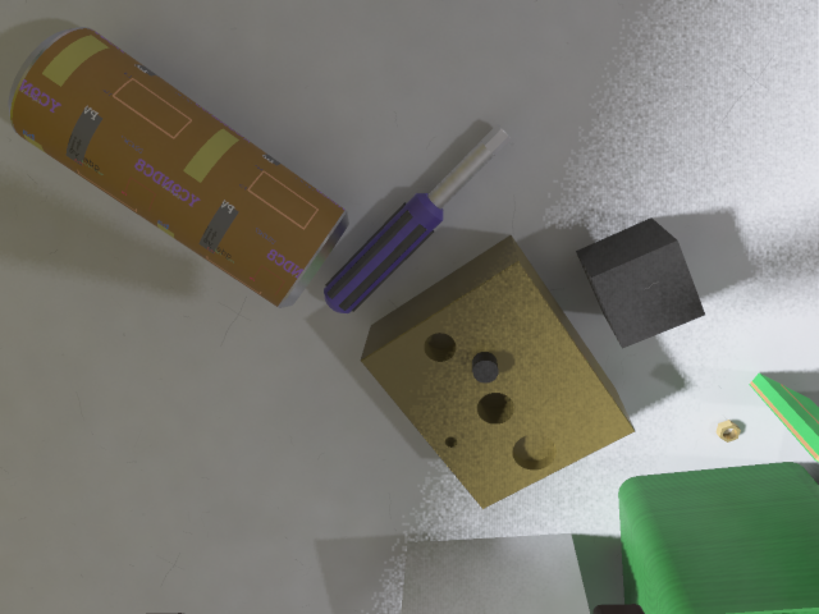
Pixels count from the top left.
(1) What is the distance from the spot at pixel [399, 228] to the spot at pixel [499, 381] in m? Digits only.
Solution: 0.083
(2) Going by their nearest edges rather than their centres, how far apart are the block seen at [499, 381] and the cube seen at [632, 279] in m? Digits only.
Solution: 0.015
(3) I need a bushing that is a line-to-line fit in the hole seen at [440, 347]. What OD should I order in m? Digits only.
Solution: 0.014
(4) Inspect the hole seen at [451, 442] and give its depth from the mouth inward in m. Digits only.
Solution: 0.005
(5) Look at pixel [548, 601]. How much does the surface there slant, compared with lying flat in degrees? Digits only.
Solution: 90
